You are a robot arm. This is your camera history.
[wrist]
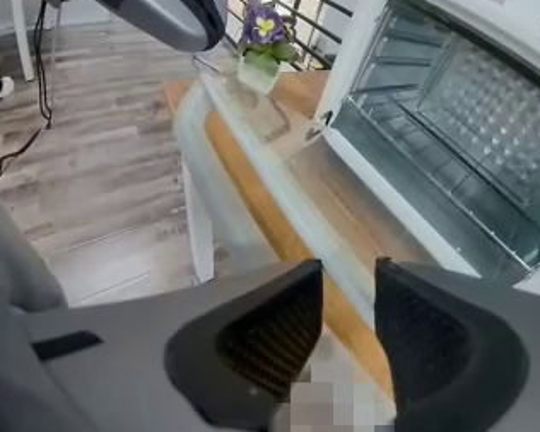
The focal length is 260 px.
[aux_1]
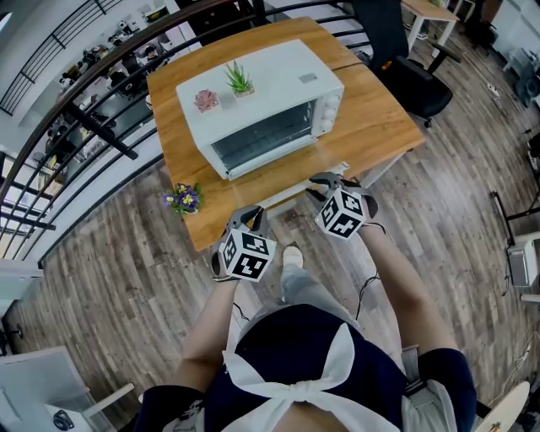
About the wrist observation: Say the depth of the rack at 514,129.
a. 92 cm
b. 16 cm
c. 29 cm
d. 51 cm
c
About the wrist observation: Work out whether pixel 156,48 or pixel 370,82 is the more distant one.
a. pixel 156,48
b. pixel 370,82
a
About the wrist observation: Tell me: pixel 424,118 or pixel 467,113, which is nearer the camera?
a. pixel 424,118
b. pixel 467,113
b
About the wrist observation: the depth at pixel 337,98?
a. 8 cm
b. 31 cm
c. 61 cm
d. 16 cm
b
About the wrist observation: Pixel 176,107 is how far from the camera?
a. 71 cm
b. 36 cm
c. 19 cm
b
